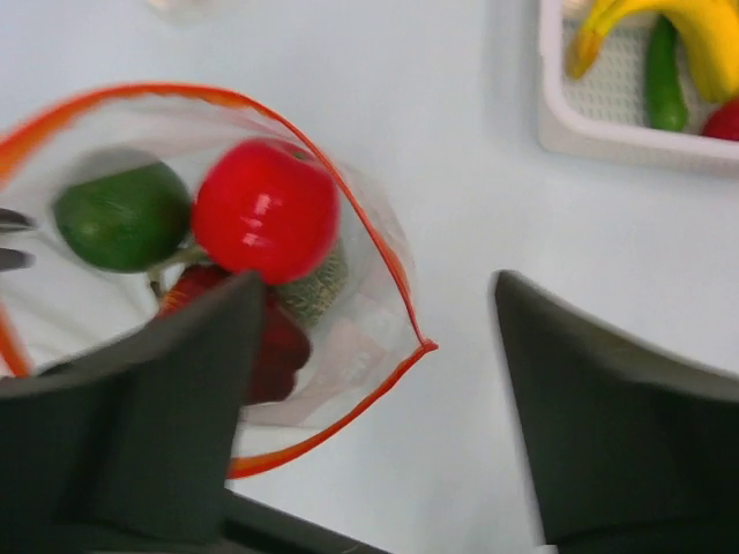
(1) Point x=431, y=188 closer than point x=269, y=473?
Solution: no
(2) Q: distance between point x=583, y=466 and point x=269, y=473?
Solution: about 0.340 m
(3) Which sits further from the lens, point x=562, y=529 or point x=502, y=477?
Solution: point x=502, y=477
